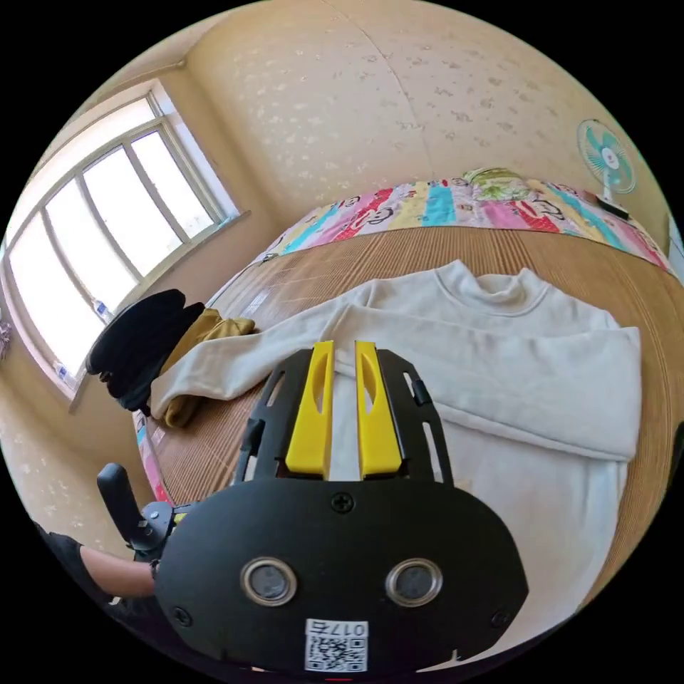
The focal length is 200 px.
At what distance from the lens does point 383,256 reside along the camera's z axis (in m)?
0.580

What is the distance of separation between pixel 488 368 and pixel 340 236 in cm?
87.0

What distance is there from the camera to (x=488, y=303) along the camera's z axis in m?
0.311

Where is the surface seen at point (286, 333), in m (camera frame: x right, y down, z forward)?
(-0.142, -0.042, 0.491)

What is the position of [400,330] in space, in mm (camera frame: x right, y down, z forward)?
(107, -36, 357)

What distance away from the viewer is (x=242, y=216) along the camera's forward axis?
1611 millimetres

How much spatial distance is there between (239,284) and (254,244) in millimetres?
1067

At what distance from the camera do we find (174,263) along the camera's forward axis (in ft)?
4.060

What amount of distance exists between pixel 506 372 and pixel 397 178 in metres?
1.691

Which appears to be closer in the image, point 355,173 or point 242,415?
point 242,415

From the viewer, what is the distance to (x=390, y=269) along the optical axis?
51.8 centimetres

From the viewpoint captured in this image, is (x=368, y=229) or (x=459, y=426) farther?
(x=368, y=229)

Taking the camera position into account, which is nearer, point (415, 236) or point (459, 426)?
point (459, 426)

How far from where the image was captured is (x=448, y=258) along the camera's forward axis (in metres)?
0.459

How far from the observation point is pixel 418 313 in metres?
0.369

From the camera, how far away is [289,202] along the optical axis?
1.713m

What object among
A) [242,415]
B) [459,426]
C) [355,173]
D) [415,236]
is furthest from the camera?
[355,173]

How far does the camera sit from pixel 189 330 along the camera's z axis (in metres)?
0.589

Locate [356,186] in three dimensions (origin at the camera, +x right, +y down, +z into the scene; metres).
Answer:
(0.118, -1.397, 1.376)

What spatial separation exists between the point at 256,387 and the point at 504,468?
0.459m

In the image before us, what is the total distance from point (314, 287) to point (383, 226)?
45.1 cm

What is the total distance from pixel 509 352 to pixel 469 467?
18.6 cm

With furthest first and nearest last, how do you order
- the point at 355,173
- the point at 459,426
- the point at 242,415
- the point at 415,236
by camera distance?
the point at 355,173
the point at 415,236
the point at 242,415
the point at 459,426
